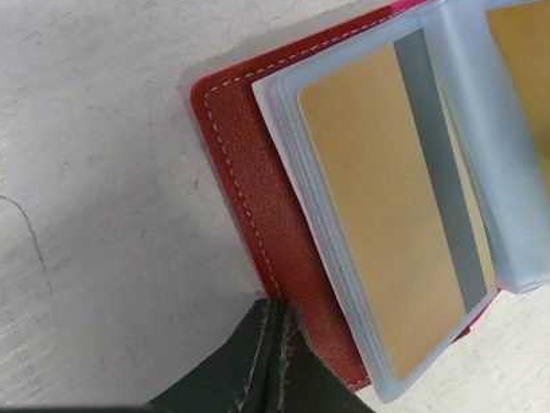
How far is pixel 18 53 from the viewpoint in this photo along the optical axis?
0.114 metres

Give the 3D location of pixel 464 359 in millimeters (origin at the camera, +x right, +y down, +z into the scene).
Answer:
(70, 56, 188)

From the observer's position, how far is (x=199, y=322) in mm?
143

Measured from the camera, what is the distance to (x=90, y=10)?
0.119 metres

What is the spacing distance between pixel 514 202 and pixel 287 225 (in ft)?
0.229

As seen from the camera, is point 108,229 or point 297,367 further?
point 108,229

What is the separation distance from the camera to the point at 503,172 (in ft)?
0.501

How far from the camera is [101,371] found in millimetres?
134

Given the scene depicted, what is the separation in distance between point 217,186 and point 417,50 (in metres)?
0.064

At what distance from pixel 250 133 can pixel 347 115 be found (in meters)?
0.024

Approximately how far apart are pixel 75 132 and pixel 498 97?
0.363 feet

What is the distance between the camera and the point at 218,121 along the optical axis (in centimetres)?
13.2

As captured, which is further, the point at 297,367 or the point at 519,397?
the point at 519,397

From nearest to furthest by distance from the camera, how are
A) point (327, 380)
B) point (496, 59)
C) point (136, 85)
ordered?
point (327, 380), point (136, 85), point (496, 59)

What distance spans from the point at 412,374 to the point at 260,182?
0.073 metres

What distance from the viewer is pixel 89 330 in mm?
131

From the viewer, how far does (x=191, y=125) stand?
5.19 inches

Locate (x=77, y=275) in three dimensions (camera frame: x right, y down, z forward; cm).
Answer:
(-4.7, 1.7, 12.7)

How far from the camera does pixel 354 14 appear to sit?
0.143 metres

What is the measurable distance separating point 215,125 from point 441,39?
64 mm

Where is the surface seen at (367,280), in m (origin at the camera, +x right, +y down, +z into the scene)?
(0.025, 0.020, 0.141)

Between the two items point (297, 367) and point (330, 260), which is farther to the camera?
point (330, 260)

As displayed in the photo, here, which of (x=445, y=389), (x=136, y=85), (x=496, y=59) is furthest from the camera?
(x=445, y=389)
